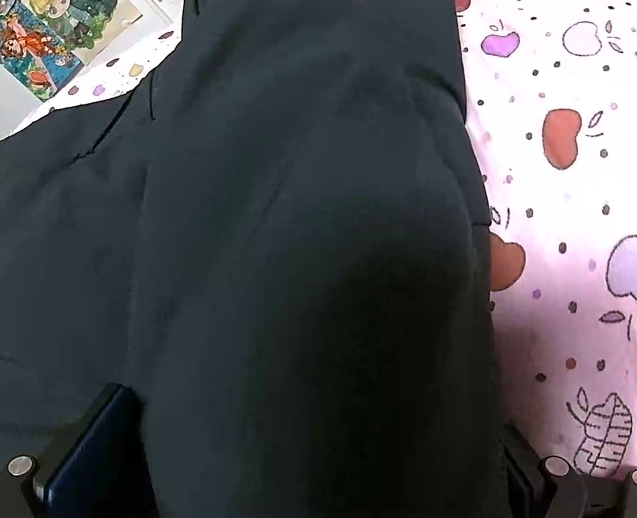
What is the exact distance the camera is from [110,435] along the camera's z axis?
7.8 centimetres

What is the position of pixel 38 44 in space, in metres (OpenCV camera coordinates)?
(-0.803, -0.668, 0.704)

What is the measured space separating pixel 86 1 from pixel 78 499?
3.636ft

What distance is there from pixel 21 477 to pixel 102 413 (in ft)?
0.11

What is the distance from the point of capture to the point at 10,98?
0.82m

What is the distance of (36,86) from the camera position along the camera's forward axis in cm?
81.4

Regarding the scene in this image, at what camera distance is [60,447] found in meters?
0.06

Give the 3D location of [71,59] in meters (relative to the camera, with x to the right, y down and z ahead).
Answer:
(-0.706, -0.611, 0.778)

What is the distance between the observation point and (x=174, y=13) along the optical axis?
73.5 cm

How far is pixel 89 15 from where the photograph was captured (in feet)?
2.24

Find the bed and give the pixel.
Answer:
(610, 150)

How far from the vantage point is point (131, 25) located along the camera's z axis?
739 millimetres

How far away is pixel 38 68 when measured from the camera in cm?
76.8
